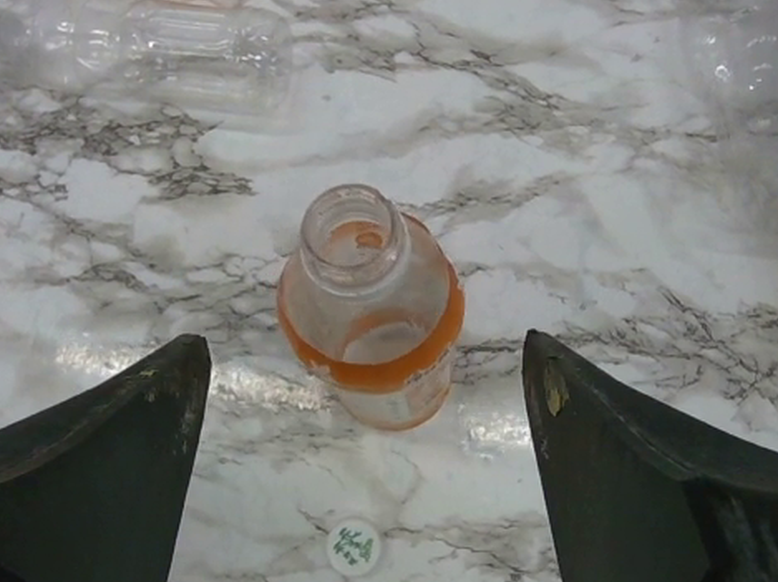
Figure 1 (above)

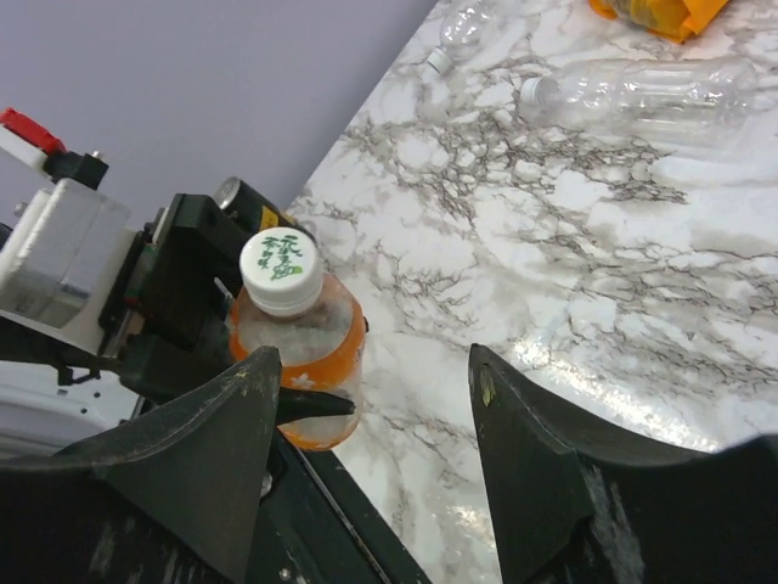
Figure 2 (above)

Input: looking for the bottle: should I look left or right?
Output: Right.
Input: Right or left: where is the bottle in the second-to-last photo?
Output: Left.
